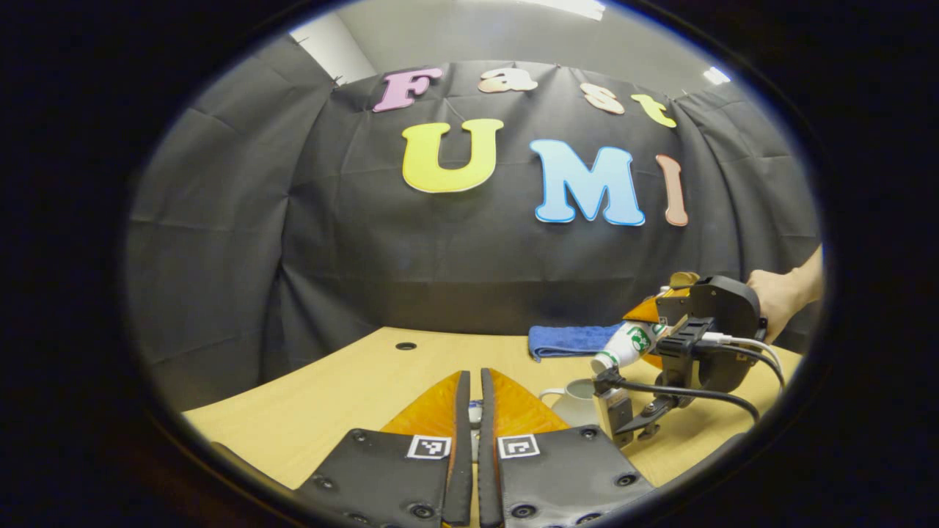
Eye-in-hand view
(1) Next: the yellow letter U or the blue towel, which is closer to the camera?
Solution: The blue towel
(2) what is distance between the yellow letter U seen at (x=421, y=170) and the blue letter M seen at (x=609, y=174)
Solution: 0.626 metres
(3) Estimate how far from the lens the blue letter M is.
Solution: 0.622 metres
